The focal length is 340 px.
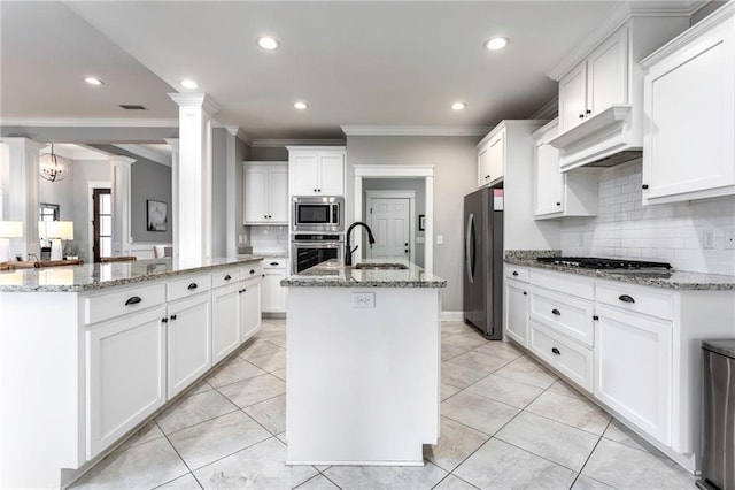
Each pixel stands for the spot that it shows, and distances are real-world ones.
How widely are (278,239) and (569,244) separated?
3.70 meters

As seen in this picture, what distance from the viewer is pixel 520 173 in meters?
3.49

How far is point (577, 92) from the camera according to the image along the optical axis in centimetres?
261

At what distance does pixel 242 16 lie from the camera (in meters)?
2.14

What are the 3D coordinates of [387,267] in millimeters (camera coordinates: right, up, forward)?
(148, -165, 2510)

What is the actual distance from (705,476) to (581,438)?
1.54 ft

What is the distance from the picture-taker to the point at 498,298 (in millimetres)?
3568

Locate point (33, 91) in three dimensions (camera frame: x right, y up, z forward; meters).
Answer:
(-3.43, 1.57, 3.50)

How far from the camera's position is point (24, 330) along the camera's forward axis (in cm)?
141

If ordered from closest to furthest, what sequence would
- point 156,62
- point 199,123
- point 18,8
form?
point 18,8, point 156,62, point 199,123

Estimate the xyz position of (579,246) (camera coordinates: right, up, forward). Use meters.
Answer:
(1.98, -0.02, 3.19)

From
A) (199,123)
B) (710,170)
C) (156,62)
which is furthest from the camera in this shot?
(199,123)

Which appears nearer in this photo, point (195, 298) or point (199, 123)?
point (195, 298)

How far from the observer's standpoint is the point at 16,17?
228cm

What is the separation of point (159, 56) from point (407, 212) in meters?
4.76

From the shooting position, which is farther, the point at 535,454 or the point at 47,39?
the point at 47,39

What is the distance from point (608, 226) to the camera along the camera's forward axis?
9.24ft

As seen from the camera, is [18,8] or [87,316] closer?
[87,316]

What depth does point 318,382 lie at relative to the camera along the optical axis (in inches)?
61.9

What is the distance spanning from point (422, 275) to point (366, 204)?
4972 mm

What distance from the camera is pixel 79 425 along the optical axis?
56.1 inches

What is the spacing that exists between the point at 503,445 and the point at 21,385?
2.21 m

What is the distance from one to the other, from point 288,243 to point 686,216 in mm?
4064
